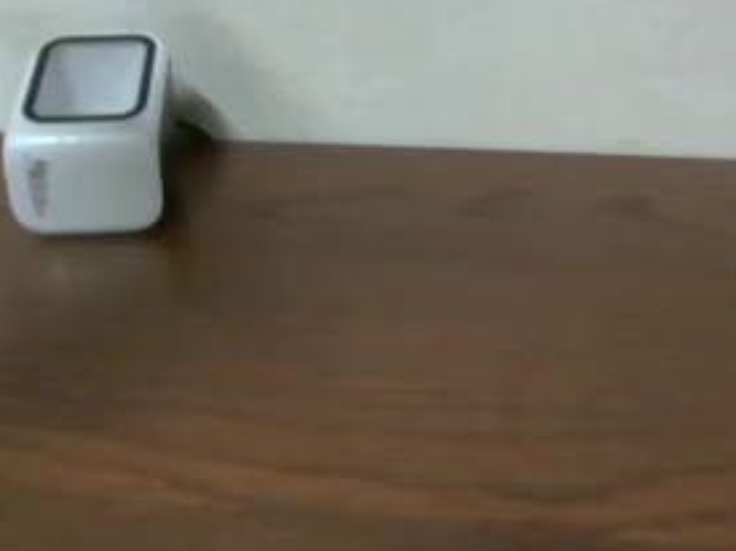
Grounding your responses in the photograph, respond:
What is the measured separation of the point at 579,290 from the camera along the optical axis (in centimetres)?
44.8

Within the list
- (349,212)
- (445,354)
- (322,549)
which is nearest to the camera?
(322,549)

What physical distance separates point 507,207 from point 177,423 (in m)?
0.252

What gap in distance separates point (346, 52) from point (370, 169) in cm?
8.1

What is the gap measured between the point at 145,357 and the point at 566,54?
13.07 inches

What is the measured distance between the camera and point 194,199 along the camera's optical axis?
54.7cm

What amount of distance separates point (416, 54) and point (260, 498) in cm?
34.6

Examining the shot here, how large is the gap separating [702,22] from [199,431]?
39.8 cm

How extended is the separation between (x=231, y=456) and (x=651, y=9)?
1.256 feet

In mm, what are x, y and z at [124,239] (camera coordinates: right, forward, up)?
(-141, 504, 21)

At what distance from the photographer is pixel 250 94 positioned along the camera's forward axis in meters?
0.606

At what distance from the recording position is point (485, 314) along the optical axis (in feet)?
1.411

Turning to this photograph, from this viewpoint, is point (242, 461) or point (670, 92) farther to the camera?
point (670, 92)

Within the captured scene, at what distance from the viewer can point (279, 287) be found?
45.7 centimetres

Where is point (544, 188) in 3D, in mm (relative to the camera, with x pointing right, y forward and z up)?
(112, 548, 55)

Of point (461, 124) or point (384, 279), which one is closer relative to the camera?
point (384, 279)

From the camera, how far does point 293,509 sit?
0.323 m

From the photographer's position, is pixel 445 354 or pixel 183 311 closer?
pixel 445 354

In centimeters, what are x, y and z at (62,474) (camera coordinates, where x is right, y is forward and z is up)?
(-11.9, 34.1, -7.8)

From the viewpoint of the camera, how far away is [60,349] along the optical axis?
0.413m

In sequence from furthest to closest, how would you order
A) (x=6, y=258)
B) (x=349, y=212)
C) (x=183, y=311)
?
(x=349, y=212)
(x=6, y=258)
(x=183, y=311)

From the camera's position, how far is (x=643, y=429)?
0.356 m

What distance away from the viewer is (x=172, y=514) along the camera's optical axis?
0.321 meters
